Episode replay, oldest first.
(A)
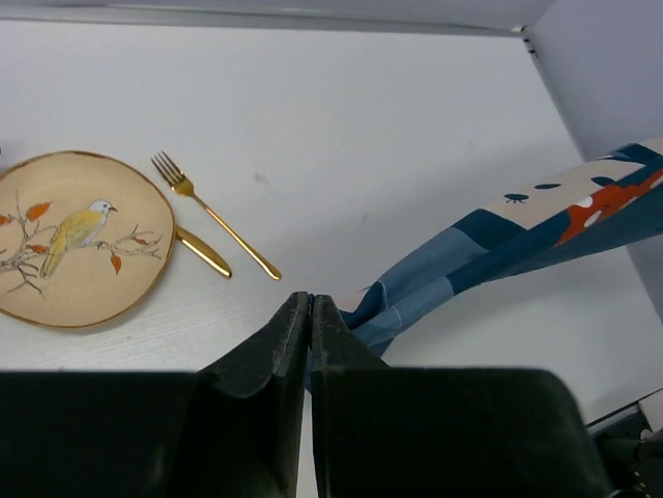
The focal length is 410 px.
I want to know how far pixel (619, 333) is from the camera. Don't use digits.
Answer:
Six hundred forty millimetres.
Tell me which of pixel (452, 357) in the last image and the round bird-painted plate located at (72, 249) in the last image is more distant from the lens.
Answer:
Pixel (452, 357) in the last image.
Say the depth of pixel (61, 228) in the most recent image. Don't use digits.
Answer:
Four hundred thirty-seven millimetres.
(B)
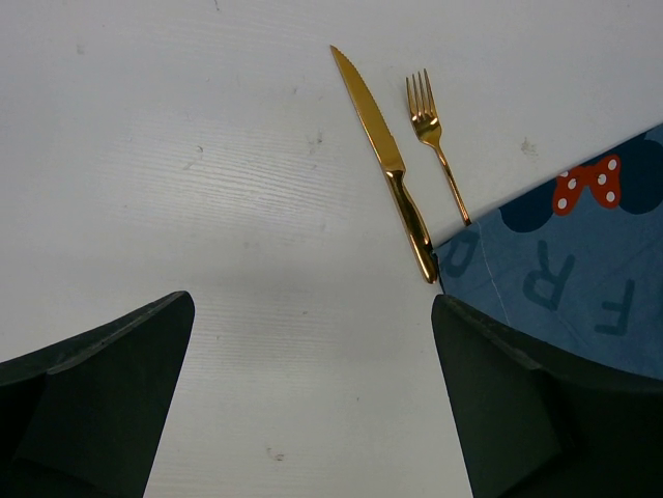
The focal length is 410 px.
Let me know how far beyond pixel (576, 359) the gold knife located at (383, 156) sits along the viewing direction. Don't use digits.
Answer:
Two hundred fifty-seven millimetres.
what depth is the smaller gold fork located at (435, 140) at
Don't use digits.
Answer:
Three hundred forty-nine millimetres.
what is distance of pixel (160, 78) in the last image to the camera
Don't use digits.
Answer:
Three hundred eight millimetres.
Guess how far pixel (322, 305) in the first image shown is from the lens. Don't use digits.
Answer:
One hundred twenty-seven millimetres.
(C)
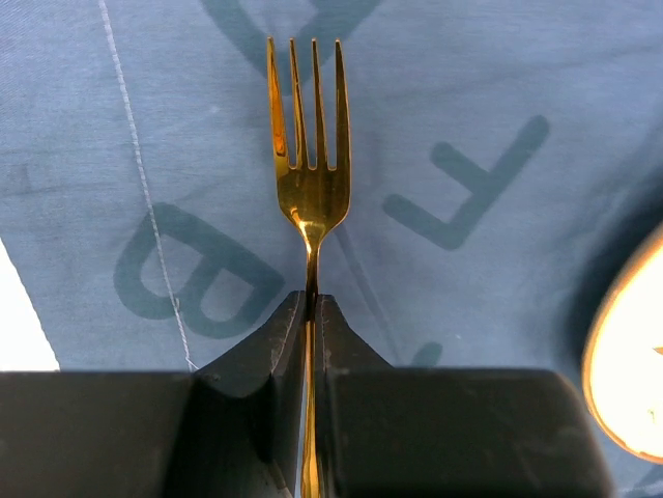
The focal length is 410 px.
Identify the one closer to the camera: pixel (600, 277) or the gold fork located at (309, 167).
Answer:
The gold fork located at (309, 167).
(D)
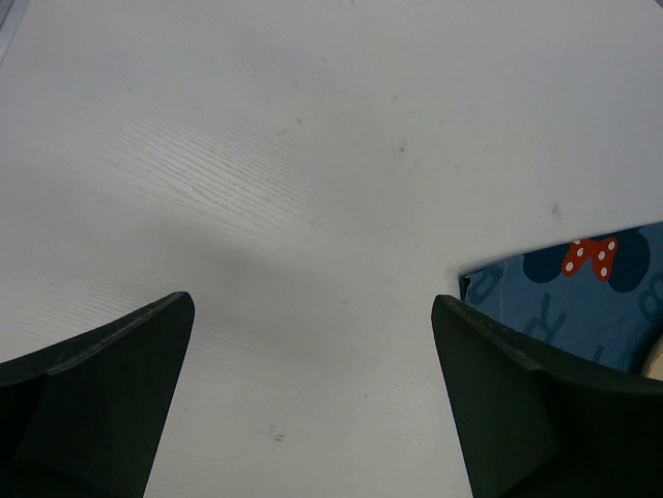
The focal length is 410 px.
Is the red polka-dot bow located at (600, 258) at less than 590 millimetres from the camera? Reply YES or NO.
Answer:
YES.
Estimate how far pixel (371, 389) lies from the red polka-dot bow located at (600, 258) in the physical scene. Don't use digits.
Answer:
Two hundred ninety-eight millimetres.
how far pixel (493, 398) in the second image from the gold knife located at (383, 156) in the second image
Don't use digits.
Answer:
Two hundred seventy-one millimetres.
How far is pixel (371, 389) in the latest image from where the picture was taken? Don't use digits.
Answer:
Three hundred seventy-three millimetres.
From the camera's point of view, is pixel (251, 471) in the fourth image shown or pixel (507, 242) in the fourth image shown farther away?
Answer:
Pixel (507, 242) in the fourth image shown.
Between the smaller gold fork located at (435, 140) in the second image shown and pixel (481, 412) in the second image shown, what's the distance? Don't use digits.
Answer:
Two hundred eighty-six millimetres.
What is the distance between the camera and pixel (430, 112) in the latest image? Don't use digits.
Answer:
Three hundred sixty-one millimetres.
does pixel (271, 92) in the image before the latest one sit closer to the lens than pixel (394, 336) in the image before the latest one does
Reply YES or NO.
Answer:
YES.
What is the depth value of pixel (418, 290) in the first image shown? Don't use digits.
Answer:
One hundred sixty-five millimetres.
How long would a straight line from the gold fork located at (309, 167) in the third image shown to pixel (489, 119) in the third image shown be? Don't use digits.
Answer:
Sixty-four millimetres.
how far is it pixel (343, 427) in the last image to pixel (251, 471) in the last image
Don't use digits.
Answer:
Eighty-eight millimetres.
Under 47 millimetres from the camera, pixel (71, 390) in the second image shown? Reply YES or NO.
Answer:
NO.
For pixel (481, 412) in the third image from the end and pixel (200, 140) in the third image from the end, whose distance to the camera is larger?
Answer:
Pixel (200, 140) in the third image from the end.
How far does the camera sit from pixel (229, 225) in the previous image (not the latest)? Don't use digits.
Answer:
One hundred forty-one millimetres.
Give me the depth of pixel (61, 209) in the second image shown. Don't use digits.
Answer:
Three hundred five millimetres.
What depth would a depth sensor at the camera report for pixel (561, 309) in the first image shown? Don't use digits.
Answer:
Six hundred nineteen millimetres.
